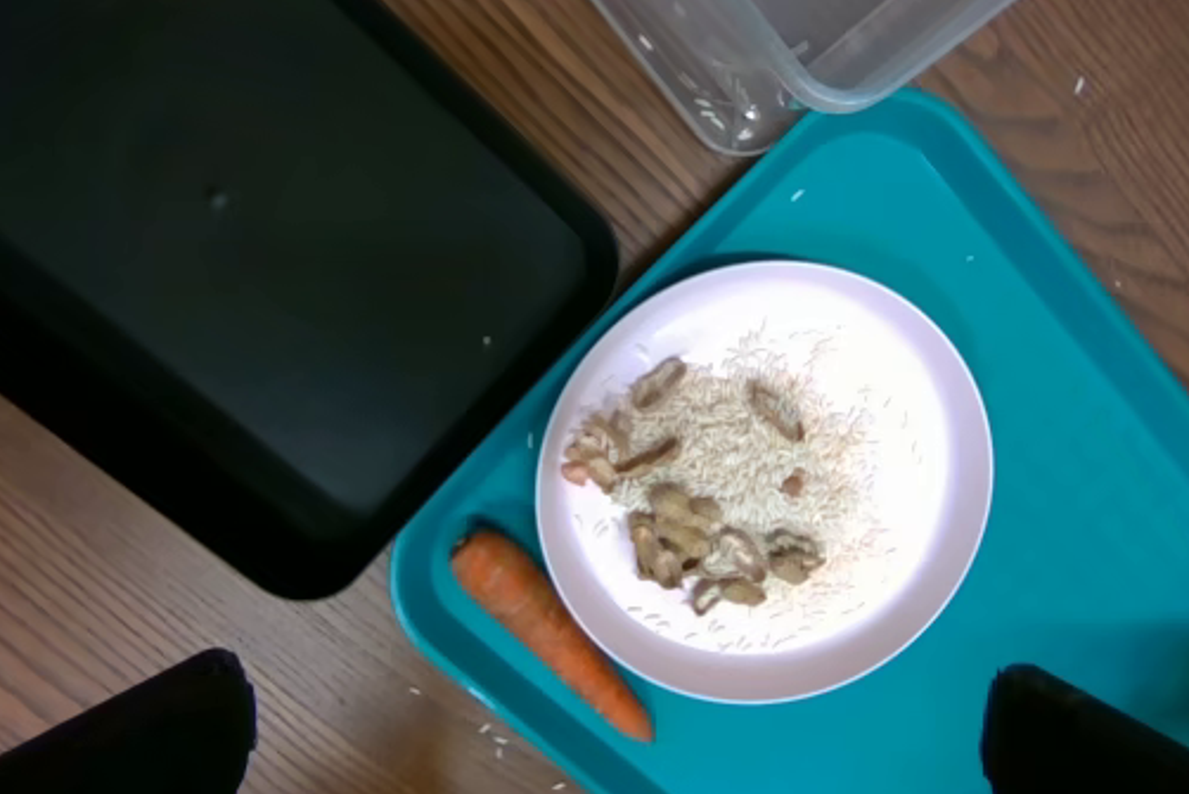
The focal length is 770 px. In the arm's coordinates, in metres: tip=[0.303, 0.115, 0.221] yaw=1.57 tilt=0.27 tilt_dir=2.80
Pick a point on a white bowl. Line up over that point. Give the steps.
White bowl: at (898, 375)
Going straight down, the gripper lands at: (570, 397)
Offset right in the image ≈ 0.135 m
Offset up in the image ≈ 0.007 m
Image right, in the arm's axes = (cos(yaw), sin(yaw)) = (cos(1.57), sin(1.57)) = (0.001, 1.000)
Image up, in the arm's axes = (-sin(yaw), cos(yaw)) = (-1.000, 0.001)
Move = offset right × image right + offset up × image up = 0.135 × (0.001, 1.000) + 0.007 × (-1.000, 0.001) = (-0.007, 0.135) m
Target = tip + move = (0.303, 0.115) + (-0.007, 0.135) = (0.296, 0.250) m
Length of the move = √((-0.007)² + 0.135²) = 0.135 m
Lined up to begin with (within 0.02 m)? 0.135 ≥ 0.02, so no
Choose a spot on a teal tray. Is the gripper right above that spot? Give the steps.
Teal tray: at (1152, 586)
Going straight down, the gripper lands at: (570, 397)
Offset right in the image ≈ 0.269 m
Offset up in the image ≈ -0.094 m
Image right, in the arm's axes = (cos(yaw), sin(yaw)) = (cos(1.57), sin(1.57)) = (0.001, 1.000)
Image up, in the arm's axes = (-sin(yaw), cos(yaw)) = (-1.000, 0.001)
Move = offset right × image right + offset up × image up = 0.269 × (0.001, 1.000) + (-0.094) × (-1.000, 0.001) = (0.094, 0.269) m
Target = tip + move = (0.303, 0.115) + (0.094, 0.269) = (0.397, 0.384) m
Length of the move = √(0.094² + 0.269²) = 0.285 m
Lined up (within 0.02 m)? 0.285 ≥ 0.02, so no
